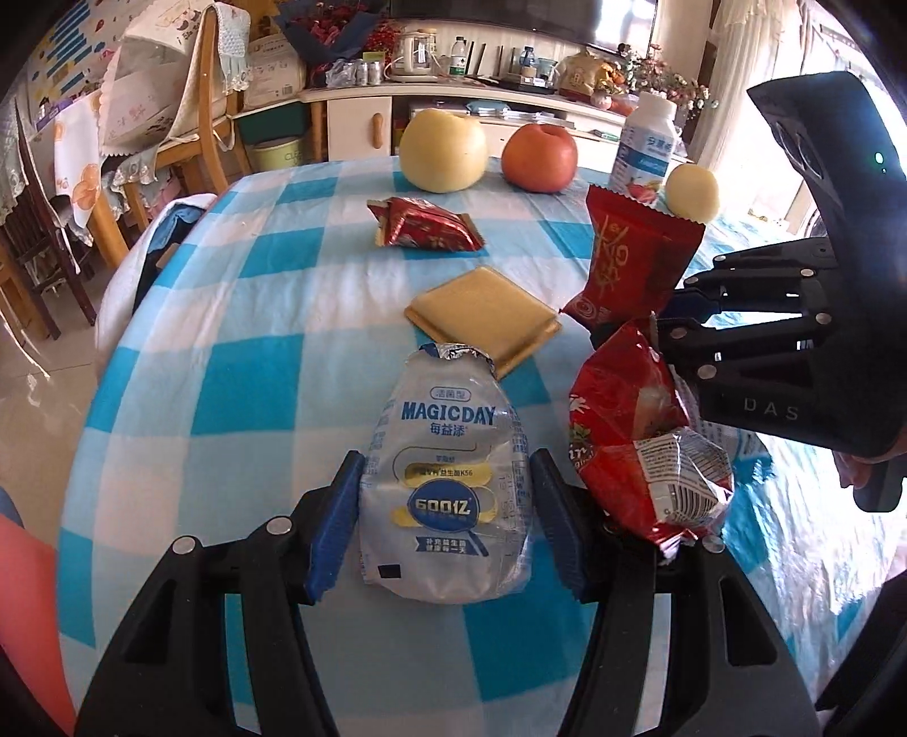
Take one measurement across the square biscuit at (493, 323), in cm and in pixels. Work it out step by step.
Real size ≈ 6.1 cm
Endpoints: (438, 287), (534, 351)
Apparent size = √((534 − 438)² + (351 − 287)²) = 115 px
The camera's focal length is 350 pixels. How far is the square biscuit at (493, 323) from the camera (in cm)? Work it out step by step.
Distance from the camera = focal length × real size / apparent size = 350 × 6.1 / 115 = 18.6 cm
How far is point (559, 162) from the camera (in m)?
0.265
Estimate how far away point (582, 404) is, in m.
0.112
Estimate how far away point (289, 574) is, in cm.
6.1
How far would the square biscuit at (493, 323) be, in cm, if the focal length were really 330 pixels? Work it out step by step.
Distance from the camera = focal length × real size / apparent size = 330 × 6.1 / 115 = 17.5 cm
